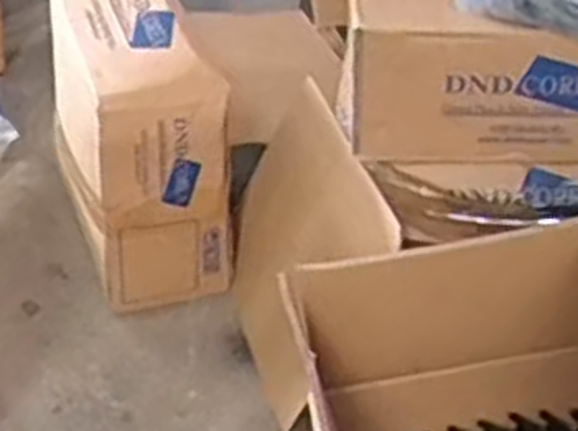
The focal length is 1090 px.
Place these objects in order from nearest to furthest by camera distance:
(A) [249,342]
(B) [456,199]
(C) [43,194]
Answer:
(B) [456,199], (A) [249,342], (C) [43,194]

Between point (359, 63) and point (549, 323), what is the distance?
283 mm

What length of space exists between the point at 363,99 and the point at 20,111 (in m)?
0.765

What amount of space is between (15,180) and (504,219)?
0.696m

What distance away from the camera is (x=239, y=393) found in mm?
1157

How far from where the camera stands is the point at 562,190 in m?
1.034

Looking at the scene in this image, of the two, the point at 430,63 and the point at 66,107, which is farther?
the point at 66,107

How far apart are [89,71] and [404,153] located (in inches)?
14.22

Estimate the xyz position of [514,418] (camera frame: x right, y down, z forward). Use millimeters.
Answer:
(206, 185, 1005)

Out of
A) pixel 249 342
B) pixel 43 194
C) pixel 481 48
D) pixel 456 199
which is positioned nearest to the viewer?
pixel 481 48

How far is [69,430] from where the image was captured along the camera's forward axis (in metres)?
1.101

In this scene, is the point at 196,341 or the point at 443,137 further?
the point at 196,341

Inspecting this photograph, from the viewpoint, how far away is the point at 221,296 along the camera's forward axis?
1.242 meters

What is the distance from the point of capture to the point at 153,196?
3.785 feet

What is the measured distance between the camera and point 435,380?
98.6 cm

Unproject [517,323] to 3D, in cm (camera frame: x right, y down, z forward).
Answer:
(19.8, 9.3, 94.9)

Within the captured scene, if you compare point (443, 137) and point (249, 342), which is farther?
point (249, 342)

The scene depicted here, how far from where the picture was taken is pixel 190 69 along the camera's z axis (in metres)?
1.135

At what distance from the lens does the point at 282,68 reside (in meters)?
1.509

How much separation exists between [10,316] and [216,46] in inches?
20.28

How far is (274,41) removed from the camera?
1533 millimetres

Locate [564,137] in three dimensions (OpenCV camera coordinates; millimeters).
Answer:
(252, -72, 998)

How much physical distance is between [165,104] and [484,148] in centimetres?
33.1
